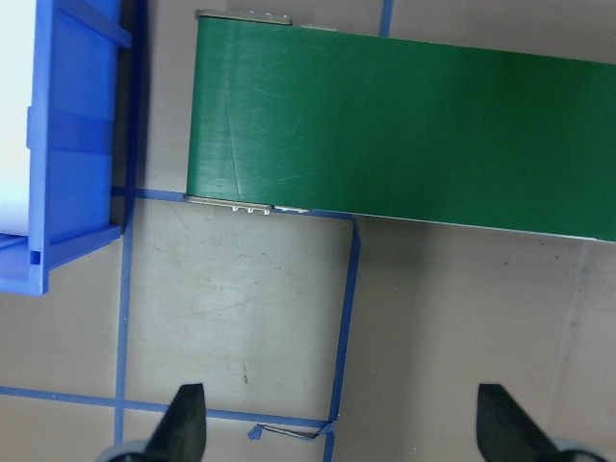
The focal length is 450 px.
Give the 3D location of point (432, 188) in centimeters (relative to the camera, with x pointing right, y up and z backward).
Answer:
(10.7, 3.9, -39.1)

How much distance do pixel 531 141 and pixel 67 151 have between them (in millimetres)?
391

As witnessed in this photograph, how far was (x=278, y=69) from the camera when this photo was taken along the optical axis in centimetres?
37.7

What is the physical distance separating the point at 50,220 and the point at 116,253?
0.13 meters

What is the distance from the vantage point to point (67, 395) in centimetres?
50.1

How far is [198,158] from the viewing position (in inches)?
15.29

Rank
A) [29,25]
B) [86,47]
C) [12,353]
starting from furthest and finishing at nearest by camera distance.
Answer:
[12,353] > [29,25] > [86,47]

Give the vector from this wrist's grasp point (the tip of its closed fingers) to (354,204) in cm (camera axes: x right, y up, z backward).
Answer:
(2.7, 8.2, -23.4)

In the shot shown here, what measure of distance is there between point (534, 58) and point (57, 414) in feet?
1.99

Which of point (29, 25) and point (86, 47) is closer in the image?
point (86, 47)

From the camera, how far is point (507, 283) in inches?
18.76

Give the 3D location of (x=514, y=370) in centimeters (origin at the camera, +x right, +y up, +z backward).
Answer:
(22.5, -15.1, -49.2)

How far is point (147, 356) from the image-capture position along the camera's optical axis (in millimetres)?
493

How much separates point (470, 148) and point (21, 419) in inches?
22.07

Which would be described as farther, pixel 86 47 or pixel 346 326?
pixel 346 326

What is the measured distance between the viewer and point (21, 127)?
16.81 inches

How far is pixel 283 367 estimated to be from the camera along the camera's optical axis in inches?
19.42

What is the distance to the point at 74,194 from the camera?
38.6 cm

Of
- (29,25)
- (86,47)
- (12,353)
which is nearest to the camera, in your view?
(86,47)

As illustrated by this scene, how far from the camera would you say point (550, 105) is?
1.247 ft

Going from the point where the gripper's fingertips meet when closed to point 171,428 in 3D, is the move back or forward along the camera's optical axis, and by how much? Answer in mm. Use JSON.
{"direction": "back", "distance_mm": 44}

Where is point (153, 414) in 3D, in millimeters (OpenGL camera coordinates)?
(-177, -205, -503)

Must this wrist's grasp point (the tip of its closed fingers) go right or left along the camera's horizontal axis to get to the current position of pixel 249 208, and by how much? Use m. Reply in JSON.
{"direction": "left", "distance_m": 0.066}

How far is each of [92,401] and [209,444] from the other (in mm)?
139

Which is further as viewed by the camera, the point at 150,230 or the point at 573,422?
the point at 573,422

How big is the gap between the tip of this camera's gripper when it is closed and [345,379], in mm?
352

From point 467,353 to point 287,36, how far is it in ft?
1.22
